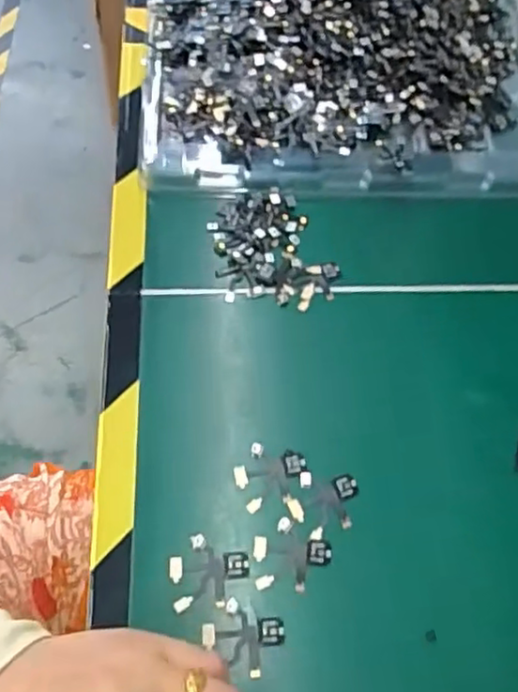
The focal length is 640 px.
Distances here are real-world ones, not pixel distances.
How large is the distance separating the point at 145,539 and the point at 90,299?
1008mm

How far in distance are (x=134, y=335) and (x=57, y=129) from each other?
133.7 cm

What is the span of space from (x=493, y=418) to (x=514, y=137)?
205 mm

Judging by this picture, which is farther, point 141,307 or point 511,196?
point 511,196

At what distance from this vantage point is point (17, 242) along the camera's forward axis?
1.31 m

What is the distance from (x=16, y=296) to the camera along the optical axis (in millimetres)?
1235

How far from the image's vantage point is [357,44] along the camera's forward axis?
438 mm

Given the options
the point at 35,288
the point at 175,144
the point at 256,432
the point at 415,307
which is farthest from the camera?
the point at 35,288

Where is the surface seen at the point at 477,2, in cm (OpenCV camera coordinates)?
(16.1, -25.5, 48.0)

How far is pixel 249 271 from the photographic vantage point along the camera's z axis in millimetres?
368

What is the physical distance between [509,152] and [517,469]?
0.21 meters

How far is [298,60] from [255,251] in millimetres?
148

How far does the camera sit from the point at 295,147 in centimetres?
40.2

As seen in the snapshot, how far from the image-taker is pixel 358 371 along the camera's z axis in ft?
1.13

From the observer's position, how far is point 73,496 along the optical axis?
18.25 inches

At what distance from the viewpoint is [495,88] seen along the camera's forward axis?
1.448ft

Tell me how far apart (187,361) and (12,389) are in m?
0.89

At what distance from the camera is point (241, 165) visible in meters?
0.39

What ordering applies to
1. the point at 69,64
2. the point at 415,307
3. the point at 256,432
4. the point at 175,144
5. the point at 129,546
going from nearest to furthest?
the point at 129,546 → the point at 256,432 → the point at 415,307 → the point at 175,144 → the point at 69,64

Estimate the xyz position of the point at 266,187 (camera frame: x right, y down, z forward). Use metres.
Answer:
(0.004, -0.097, 0.391)

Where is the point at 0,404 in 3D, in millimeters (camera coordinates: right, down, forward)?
(-449, 101, 1109)

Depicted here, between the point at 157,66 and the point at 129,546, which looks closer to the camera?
the point at 129,546

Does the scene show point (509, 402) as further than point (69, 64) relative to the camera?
No
